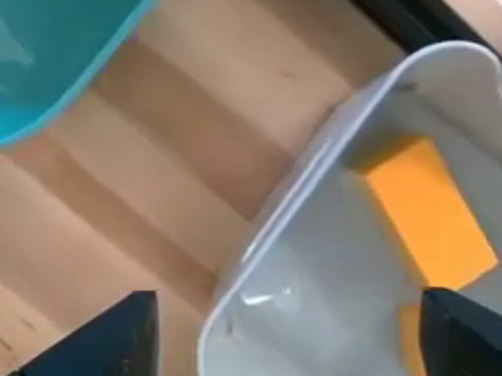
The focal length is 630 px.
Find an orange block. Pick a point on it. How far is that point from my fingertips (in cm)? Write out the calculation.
Where the fingertips would meet: at (298, 314), depth: about 10.9 cm
Orange block: at (421, 204), depth: about 24.5 cm
Ahead = object depth - fingertip depth = 24.5 - 10.9 = 13.6 cm
Right of the fingertips: about 6.1 cm
Down from the fingertips: about -2.0 cm
Distance = sqrt(ahead^2 + right^2 + down^2) = sqrt(13.6^2 + 6.1^2 + (-2.0)^2) = 15.0 cm
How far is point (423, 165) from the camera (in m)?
0.243
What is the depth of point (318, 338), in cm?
28.8
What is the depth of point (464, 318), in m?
0.092
